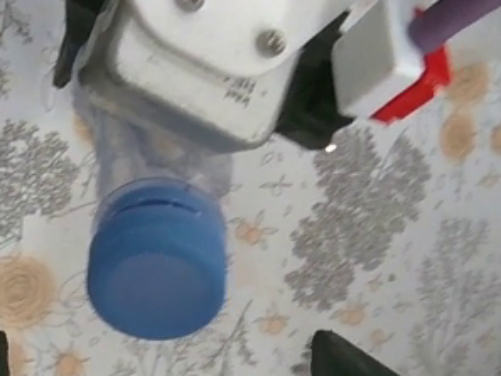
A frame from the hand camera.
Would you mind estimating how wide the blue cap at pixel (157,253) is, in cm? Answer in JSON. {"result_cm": 3.0}
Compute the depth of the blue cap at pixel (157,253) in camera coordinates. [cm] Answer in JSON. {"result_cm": 14.3}
